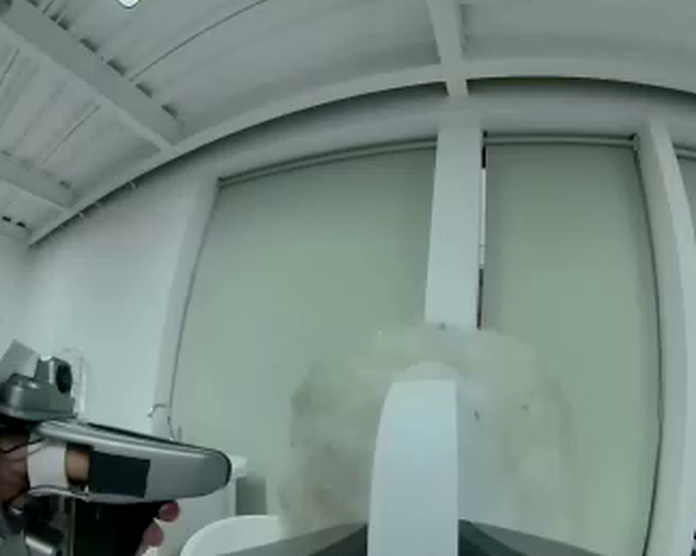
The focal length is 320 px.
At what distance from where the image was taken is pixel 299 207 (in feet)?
6.578

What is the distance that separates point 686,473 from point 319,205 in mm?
2144

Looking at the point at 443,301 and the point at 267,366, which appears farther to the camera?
the point at 267,366

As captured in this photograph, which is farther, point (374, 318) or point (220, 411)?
point (220, 411)

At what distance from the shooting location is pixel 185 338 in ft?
6.791

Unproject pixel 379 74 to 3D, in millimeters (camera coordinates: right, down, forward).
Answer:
(116, -1052, 1642)

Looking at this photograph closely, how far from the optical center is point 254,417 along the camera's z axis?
1626mm

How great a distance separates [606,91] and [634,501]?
6.446 ft

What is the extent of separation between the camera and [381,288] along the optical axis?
1.565 meters

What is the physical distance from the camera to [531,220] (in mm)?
1400

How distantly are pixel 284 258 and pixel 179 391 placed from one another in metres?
1.072

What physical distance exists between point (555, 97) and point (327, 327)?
1.618 meters

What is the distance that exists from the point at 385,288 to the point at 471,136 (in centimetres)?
86.1

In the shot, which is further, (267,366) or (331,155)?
(331,155)

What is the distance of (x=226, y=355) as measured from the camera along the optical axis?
1.856 m

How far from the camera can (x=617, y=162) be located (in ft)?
4.339

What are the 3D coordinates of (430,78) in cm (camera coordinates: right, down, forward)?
(36.4, -102.7, 158.2)

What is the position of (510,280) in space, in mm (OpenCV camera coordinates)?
(707, -17, 1339)

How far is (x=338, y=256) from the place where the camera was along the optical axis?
1.745m

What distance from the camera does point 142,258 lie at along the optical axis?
89.92 inches

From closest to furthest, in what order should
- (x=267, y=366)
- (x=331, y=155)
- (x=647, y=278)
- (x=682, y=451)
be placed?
(x=682, y=451), (x=647, y=278), (x=267, y=366), (x=331, y=155)

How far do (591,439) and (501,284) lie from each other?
2.555 ft

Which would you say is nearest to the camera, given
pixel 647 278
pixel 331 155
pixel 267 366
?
pixel 647 278
